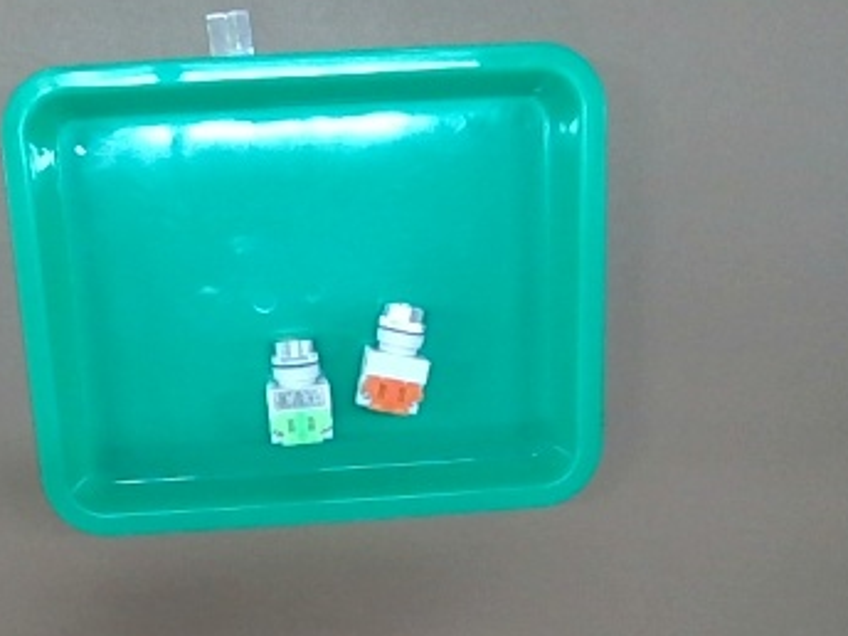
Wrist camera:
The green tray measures 333 millimeters across.
